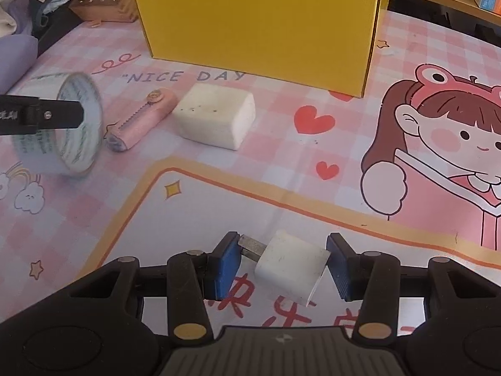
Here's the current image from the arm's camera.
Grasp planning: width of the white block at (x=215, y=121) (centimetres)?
6.1 centimetres
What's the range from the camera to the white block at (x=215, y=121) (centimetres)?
About 22.3 centimetres from the camera.
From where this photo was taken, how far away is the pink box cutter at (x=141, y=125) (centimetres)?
Close to 24.6 centimetres.
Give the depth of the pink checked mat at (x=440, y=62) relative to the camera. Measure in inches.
The depth is 12.5 inches.
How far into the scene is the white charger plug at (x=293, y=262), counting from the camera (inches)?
It's 4.9 inches away.
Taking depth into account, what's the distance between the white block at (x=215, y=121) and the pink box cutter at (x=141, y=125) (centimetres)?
~7.4 centimetres
